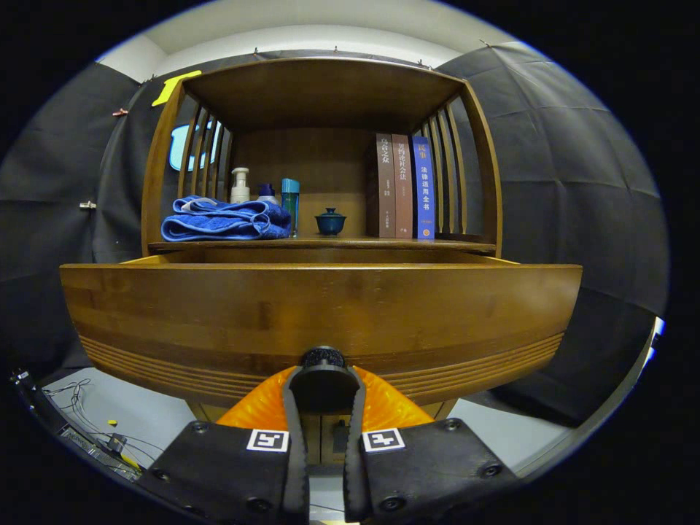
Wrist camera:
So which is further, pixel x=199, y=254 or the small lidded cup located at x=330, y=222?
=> The small lidded cup located at x=330, y=222 is deeper.
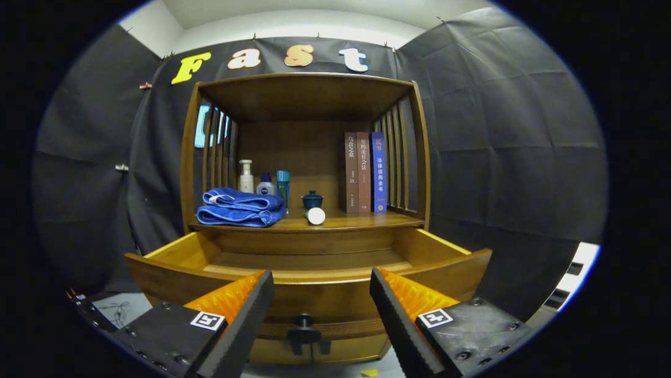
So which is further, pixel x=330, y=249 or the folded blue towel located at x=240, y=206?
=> Pixel x=330, y=249 is deeper.
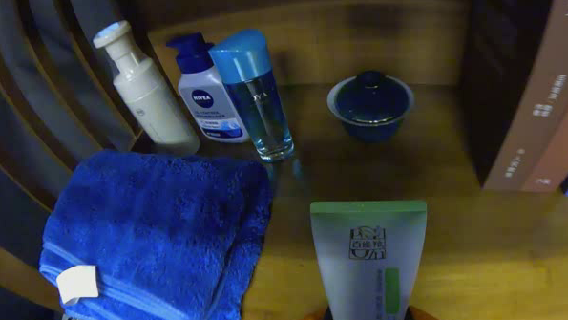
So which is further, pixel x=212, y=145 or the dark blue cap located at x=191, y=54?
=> Pixel x=212, y=145 is deeper.
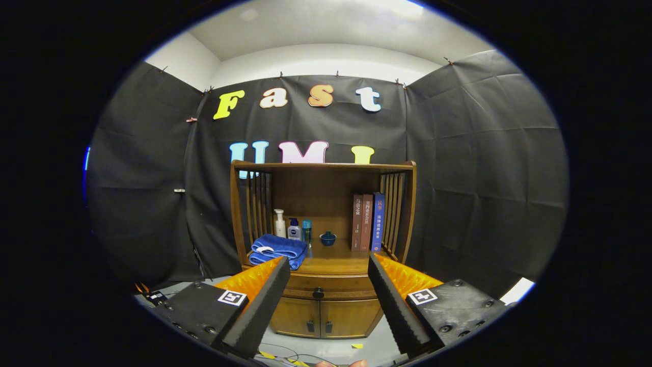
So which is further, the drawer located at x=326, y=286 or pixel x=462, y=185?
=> Pixel x=462, y=185 is deeper.
